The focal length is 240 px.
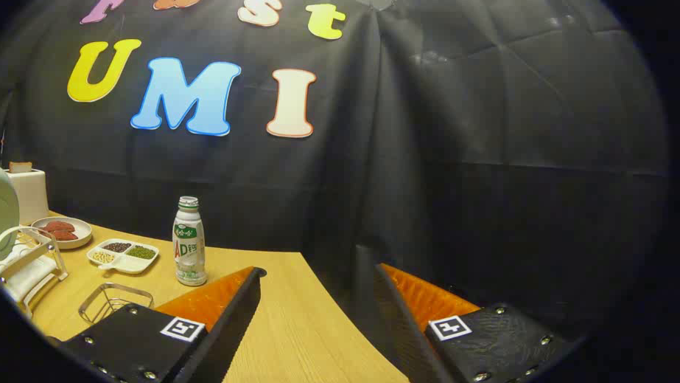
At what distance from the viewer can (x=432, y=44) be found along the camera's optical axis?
707 millimetres

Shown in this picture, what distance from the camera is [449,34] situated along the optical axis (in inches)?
25.23

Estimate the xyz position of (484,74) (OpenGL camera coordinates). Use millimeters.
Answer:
(452, 393, -555)

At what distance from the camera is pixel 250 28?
70.9cm

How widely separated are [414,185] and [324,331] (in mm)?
587

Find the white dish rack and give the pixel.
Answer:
(27, 266)

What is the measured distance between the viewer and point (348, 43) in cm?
92.3

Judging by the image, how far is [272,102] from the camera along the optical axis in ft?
2.593

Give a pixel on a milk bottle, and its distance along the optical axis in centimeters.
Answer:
(189,242), 36.3 centimeters

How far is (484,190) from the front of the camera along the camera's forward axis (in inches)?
21.84

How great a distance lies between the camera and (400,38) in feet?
2.736

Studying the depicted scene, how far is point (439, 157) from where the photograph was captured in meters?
0.683

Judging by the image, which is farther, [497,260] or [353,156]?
[353,156]

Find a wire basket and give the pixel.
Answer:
(112, 302)

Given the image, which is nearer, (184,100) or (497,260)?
(497,260)

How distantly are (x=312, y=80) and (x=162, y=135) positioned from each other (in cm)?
61.1

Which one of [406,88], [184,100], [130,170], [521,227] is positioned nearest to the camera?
[521,227]

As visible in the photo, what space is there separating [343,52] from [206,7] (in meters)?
0.675

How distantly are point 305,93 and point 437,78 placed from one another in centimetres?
49.9

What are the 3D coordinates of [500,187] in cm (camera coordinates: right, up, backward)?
(41.1, 0.2, -51.9)
